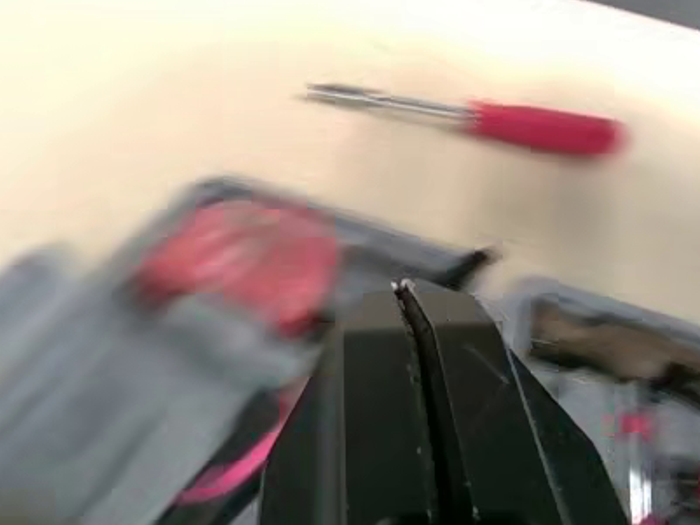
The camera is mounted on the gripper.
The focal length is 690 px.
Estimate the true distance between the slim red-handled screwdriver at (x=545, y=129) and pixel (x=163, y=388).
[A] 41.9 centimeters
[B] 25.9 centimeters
[B] 25.9 centimeters
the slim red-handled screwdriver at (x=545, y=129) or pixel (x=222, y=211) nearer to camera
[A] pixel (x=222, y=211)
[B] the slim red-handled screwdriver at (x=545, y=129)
[A] pixel (x=222, y=211)
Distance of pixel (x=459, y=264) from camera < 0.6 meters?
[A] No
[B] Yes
[B] Yes
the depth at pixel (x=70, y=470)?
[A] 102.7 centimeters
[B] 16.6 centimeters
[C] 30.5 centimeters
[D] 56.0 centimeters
[B] 16.6 centimeters
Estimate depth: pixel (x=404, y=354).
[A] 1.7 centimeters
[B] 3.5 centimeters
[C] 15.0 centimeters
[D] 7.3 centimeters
[D] 7.3 centimeters
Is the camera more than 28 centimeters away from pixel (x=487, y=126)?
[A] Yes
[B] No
[A] Yes
